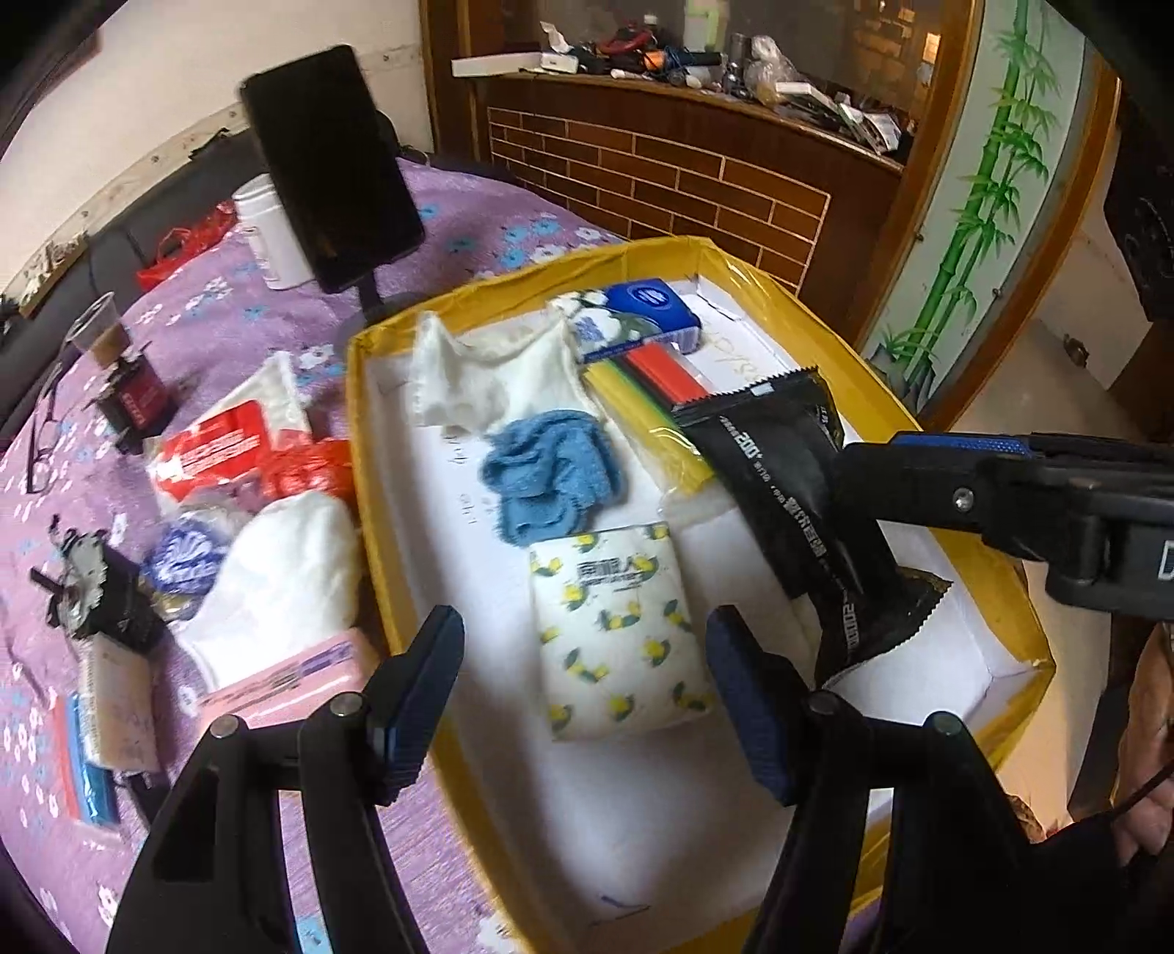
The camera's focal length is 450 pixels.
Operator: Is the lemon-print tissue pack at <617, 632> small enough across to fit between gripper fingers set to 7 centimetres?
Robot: Yes.
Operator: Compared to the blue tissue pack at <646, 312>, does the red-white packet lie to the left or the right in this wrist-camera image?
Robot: Left.
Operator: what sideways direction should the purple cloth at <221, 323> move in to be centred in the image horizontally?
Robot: Right.
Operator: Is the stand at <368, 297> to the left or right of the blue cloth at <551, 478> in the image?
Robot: Left.
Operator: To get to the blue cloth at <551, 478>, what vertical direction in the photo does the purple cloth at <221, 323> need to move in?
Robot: Down.
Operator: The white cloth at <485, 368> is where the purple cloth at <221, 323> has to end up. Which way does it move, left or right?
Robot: Right.
